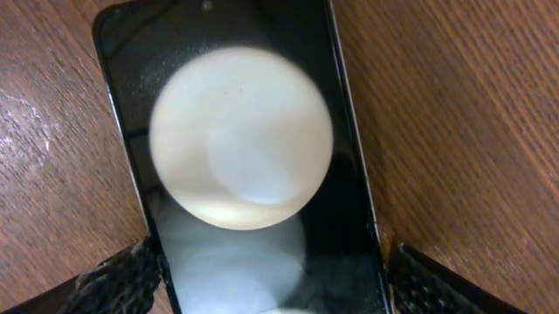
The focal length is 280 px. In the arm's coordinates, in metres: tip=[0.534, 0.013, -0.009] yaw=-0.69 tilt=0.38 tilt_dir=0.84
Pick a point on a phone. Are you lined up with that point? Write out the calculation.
Phone: pixel (300, 266)
Going straight down, the gripper lands at: (277, 258)
Error right in the image ≈ 0.007 m
Error up in the image ≈ 0.002 m
Image right, in the arm's axes = (cos(yaw), sin(yaw)) = (cos(-0.69), sin(-0.69)) = (0.771, -0.637)
Image up, in the arm's axes = (-sin(yaw), cos(yaw)) = (0.637, 0.771)
Move = error right × image right + error up × image up = 0.007 × (0.771, -0.637) + 0.002 × (0.637, 0.771) = (0.007, -0.003) m
Target = tip + move = (0.534, 0.013) + (0.007, -0.003) = (0.541, 0.010) m
Distance to move = √(0.007² + (-0.003)²) = 0.008 m
Lined up (within 0.02 m)? 0.008 < 0.02, so yes
